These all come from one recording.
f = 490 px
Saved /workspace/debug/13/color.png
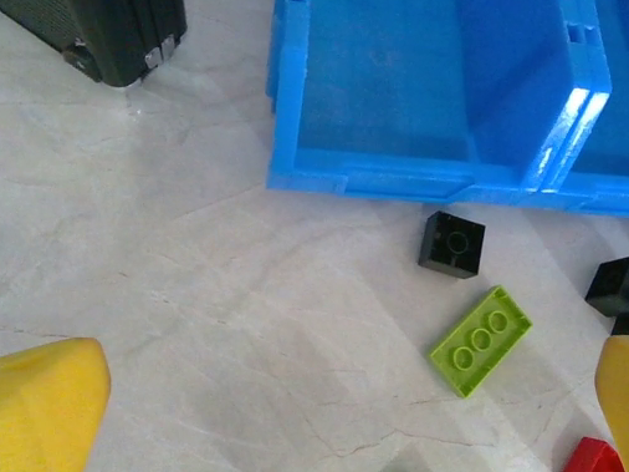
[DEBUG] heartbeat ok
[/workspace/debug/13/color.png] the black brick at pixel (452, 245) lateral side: right
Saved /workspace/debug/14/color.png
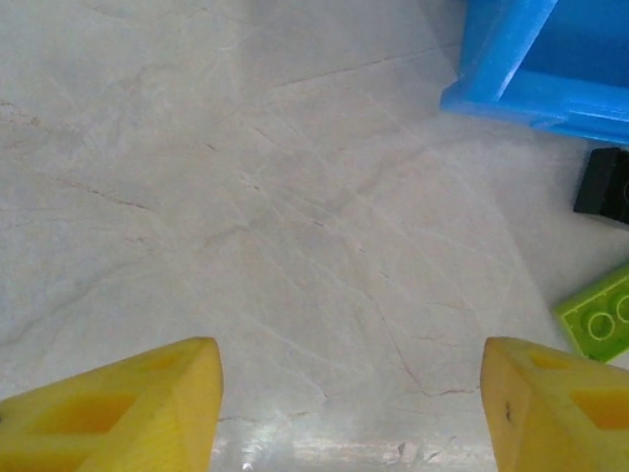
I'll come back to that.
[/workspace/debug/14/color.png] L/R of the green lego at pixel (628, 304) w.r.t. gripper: right
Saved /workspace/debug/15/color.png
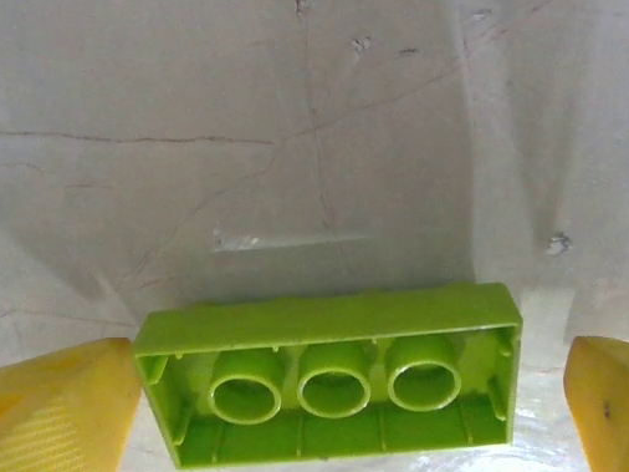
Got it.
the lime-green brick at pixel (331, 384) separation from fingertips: 0.2 inches
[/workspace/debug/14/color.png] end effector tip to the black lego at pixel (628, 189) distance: 7.0 inches
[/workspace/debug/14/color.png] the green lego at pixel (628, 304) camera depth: 9.1 inches
